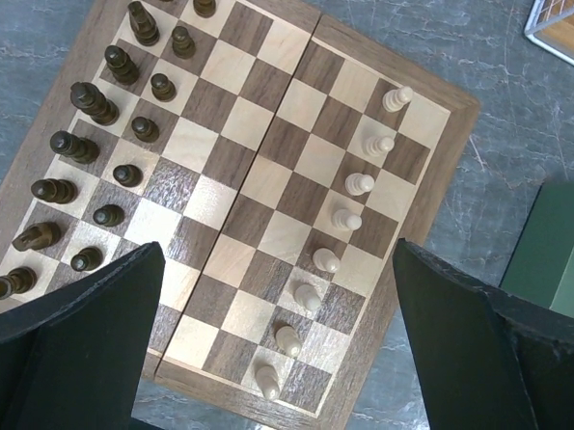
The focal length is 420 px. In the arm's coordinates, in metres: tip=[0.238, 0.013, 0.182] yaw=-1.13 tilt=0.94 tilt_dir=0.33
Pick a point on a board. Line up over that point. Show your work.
Board: pixel (269, 119)
Where the gripper would land: (247, 235)
Gap right in the image ≈ 0.015 m
Gap up in the image ≈ 0.084 m
Image right, in the arm's axes = (cos(yaw), sin(yaw)) = (cos(-1.13), sin(-1.13)) = (0.427, -0.904)
Image up, in the arm's axes = (-sin(yaw), cos(yaw)) = (0.904, 0.427)
Move = gap right · image right + gap up · image up = 0.015 · (0.427, -0.904) + 0.084 · (0.904, 0.427) = (0.082, 0.022) m
New position = tip + move = (0.238, 0.013) + (0.082, 0.022) = (0.320, 0.035) m
Length of the move = √(0.082² + 0.022²) = 0.085 m
Lined up already (within 0.02 m)? 0.085 ≥ 0.02, so no
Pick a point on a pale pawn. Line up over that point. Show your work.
Pale pawn: pixel (397, 97)
Where the gripper would land: (247, 235)
Gap right in the image ≈ 0.102 m
Gap up in the image ≈ 0.098 m
Image right, in the arm's axes = (cos(yaw), sin(yaw)) = (cos(-1.13), sin(-1.13)) = (0.427, -0.904)
Image up, in the arm's axes = (-sin(yaw), cos(yaw)) = (0.904, 0.427)
Move = gap right · image right + gap up · image up = 0.102 · (0.427, -0.904) + 0.098 · (0.904, 0.427) = (0.132, -0.050) m
New position = tip + move = (0.238, 0.013) + (0.132, -0.050) = (0.370, -0.037) m
Length of the move = √(0.132² + (-0.050)²) = 0.141 m
Lined up already (within 0.02 m)? 0.141 ≥ 0.02, so no
